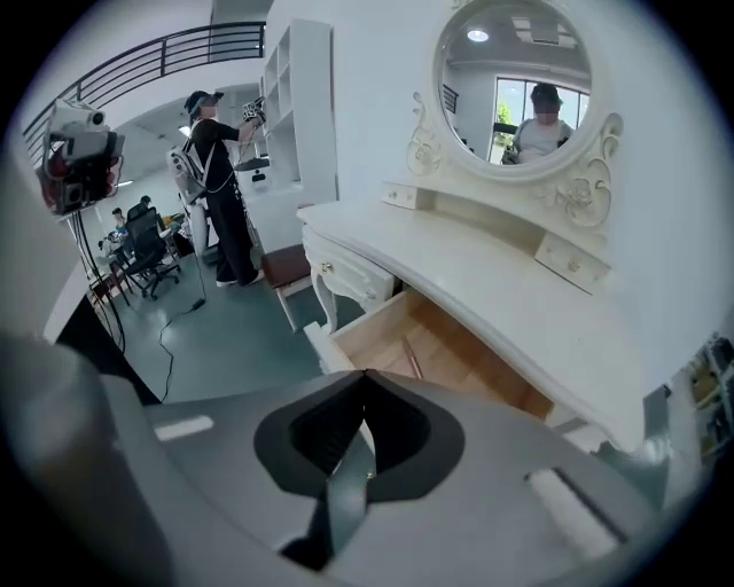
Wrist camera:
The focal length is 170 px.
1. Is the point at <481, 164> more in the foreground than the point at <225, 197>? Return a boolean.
true
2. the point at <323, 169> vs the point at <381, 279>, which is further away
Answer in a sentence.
Of the point at <323, 169> and the point at <381, 279>, the one farther from the camera is the point at <323, 169>.
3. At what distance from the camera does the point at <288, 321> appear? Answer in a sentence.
The camera is separated from the point at <288, 321> by 115.9 cm.
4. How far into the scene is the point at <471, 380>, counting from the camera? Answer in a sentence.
The camera's distance to the point at <471, 380> comes out to 26.6 cm.
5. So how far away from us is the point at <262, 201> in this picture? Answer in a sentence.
The point at <262, 201> appears at a camera distance of 87.5 cm.
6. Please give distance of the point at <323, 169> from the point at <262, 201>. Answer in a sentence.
A string stretched from the point at <323, 169> to the point at <262, 201> would measure 45.8 cm.
